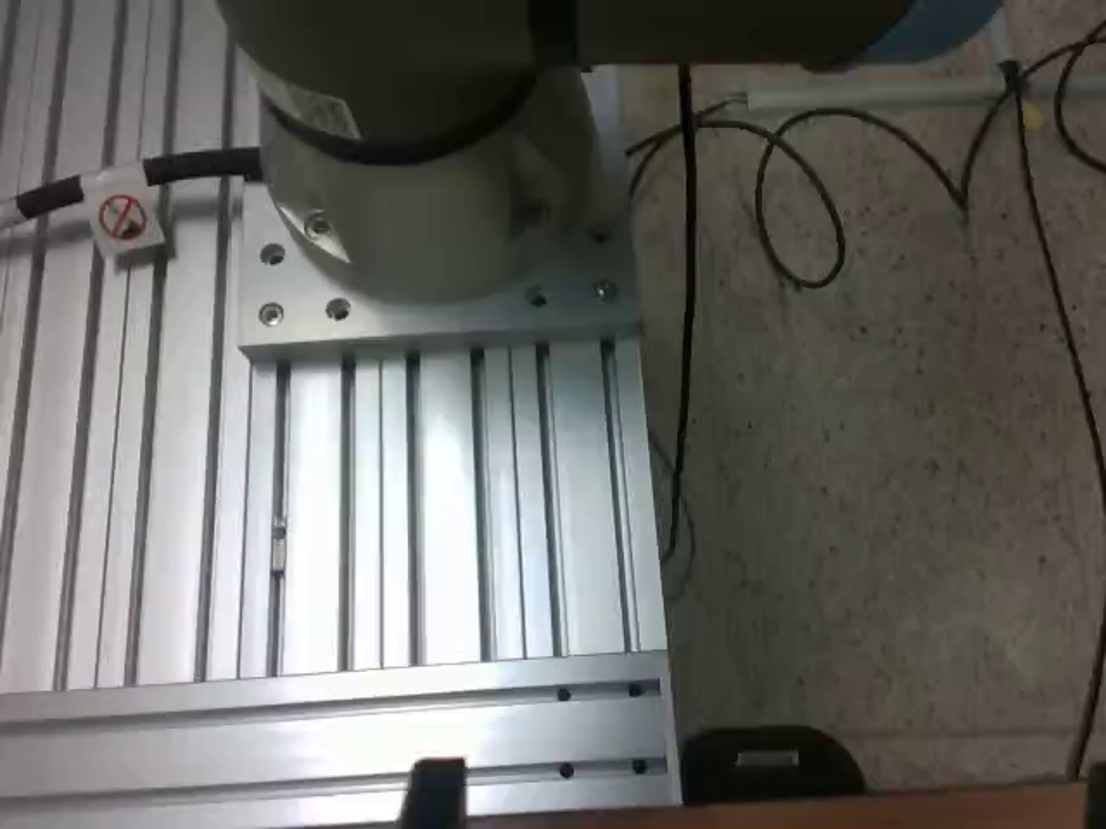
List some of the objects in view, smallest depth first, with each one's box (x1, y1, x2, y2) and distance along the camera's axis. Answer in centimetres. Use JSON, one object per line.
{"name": "black plastic object", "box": [266, 73, 537, 166], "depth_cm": 38.6}
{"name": "black plastic object", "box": [16, 147, 263, 219], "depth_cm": 49.9}
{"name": "black plastic object", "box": [681, 727, 866, 805], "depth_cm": 78.7}

